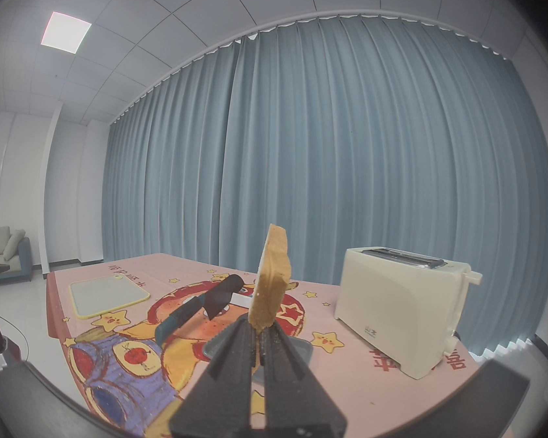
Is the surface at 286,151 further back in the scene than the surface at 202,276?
Yes.
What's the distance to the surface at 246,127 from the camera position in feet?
4
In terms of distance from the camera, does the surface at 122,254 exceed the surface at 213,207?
Yes.
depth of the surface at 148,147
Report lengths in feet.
5
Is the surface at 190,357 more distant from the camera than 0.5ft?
Yes.
